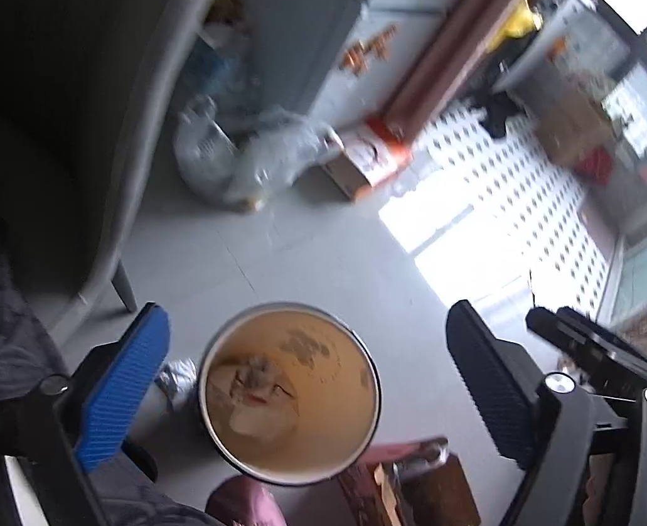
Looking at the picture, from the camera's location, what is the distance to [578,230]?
71.90 inches

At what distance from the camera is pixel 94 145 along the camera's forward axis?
28.0 cm

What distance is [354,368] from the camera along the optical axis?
539mm

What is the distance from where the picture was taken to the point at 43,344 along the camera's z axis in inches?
10.53

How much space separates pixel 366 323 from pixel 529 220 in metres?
1.089

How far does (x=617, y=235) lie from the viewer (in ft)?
6.921

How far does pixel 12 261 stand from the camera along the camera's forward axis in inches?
13.11

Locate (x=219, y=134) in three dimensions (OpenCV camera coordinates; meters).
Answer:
(-0.242, -0.295, 0.837)

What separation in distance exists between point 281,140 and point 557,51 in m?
2.407

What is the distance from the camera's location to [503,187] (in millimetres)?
1645

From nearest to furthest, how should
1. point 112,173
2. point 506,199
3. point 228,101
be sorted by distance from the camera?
point 112,173 < point 228,101 < point 506,199

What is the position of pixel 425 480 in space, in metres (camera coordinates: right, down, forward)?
(0.209, 0.455, 0.687)

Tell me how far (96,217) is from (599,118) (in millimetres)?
2543

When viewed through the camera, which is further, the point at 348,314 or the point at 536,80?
the point at 536,80

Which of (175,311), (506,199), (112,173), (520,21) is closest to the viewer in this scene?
(112,173)

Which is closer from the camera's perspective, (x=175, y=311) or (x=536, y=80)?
(x=175, y=311)

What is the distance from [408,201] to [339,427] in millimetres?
934

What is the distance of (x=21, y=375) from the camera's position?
7.87 inches

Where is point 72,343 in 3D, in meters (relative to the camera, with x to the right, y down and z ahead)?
(-0.527, 0.194, 0.688)

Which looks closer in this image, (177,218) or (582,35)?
(177,218)

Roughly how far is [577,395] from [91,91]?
37.2cm

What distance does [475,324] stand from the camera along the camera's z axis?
9.8cm

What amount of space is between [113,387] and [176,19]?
0.210 m
